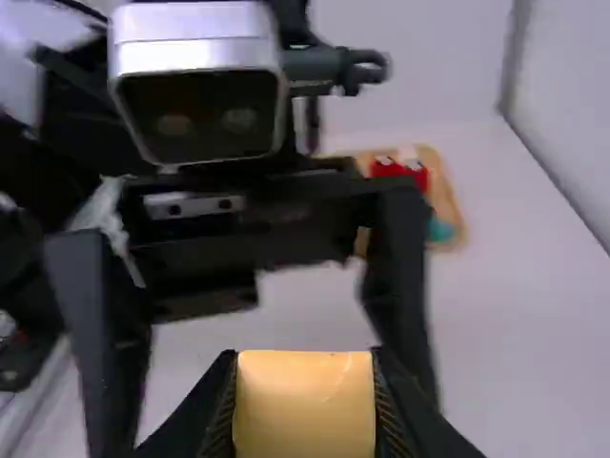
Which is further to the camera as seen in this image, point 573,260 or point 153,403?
point 573,260

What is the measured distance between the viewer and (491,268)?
47.2 centimetres

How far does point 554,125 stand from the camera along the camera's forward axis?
60.1cm

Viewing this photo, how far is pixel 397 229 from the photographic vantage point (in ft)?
0.461

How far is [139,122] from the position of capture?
99 millimetres

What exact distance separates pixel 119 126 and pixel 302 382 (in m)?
0.177

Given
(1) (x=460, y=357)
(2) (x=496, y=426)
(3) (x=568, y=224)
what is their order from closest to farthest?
(2) (x=496, y=426) → (1) (x=460, y=357) → (3) (x=568, y=224)

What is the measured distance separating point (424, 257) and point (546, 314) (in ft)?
1.193

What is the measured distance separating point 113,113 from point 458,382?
1.236 feet

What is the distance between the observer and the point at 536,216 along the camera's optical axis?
0.528 m

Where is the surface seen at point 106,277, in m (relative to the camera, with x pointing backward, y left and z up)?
(-0.122, 0.065, -0.014)

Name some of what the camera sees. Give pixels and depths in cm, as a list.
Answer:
- block (305, 405): 8.2 cm

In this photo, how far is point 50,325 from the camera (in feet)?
1.498

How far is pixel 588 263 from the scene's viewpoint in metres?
0.455

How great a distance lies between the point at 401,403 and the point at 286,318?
412 mm

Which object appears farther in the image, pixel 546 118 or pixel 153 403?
pixel 546 118

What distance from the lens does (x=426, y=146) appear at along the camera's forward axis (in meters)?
0.697

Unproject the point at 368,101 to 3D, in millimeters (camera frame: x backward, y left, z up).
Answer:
(-762, -127, 269)
